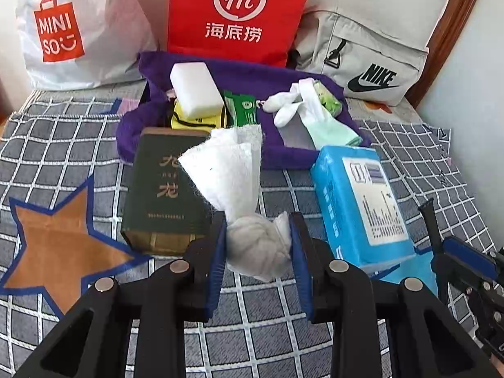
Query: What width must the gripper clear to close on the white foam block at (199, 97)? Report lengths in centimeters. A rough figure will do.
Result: 5 centimeters
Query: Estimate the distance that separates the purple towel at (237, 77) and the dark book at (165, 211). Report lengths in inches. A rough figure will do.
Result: 12 inches
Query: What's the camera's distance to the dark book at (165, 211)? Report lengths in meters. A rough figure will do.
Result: 0.19 meters
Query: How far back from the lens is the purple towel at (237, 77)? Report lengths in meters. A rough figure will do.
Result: 0.44 meters
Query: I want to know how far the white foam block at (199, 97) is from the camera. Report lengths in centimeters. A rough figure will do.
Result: 31 centimeters
